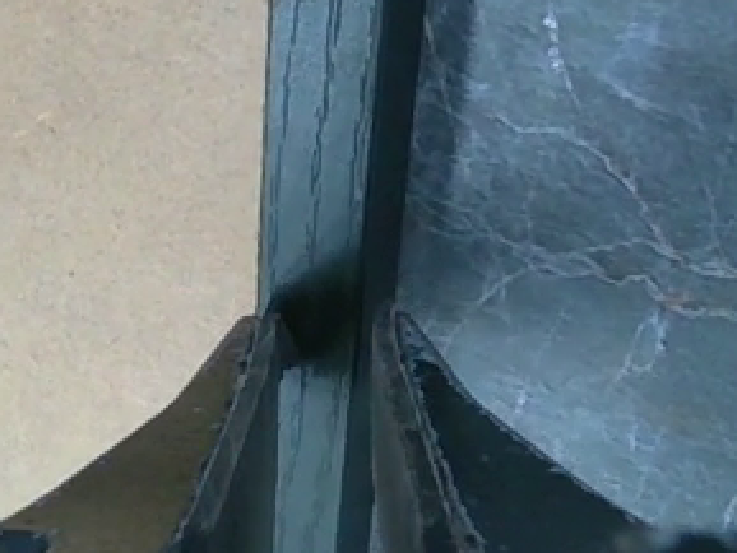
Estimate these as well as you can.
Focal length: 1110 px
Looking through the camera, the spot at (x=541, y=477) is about 9.0cm away.
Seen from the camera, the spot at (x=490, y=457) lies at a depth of 9.4cm.
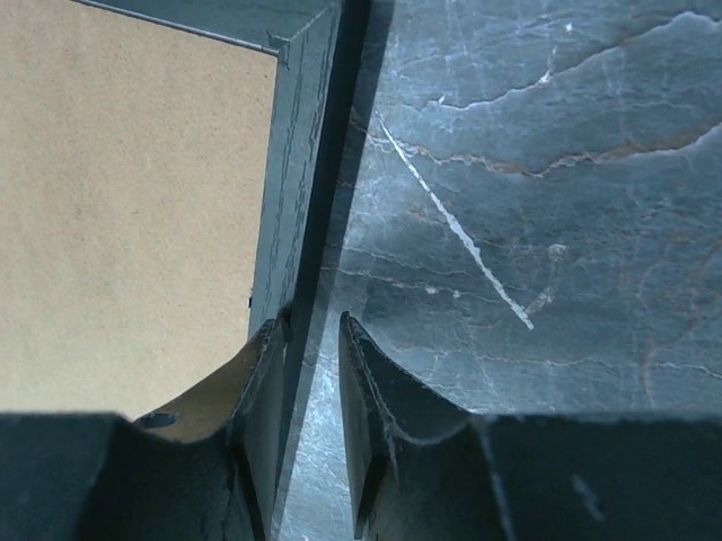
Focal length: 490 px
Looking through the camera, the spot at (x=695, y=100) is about 10.0cm away.
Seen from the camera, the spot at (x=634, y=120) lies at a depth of 10.5cm.
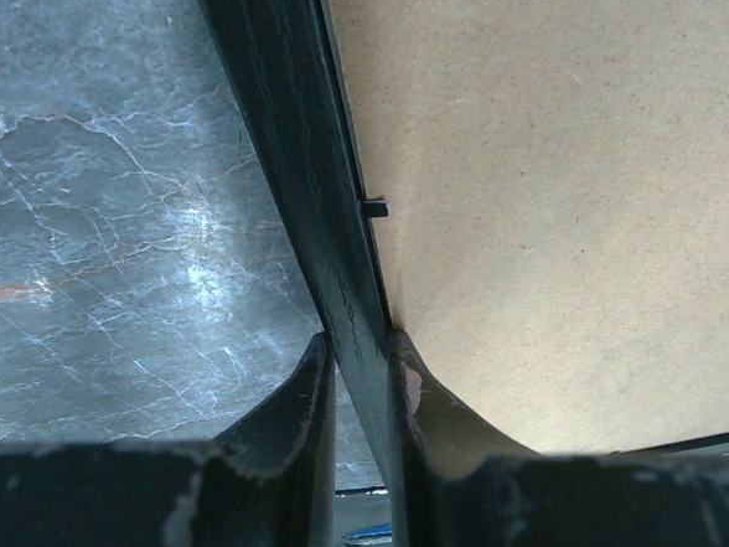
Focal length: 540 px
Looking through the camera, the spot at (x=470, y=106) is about 10.2cm away.
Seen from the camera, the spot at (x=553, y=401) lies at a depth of 20.2cm.
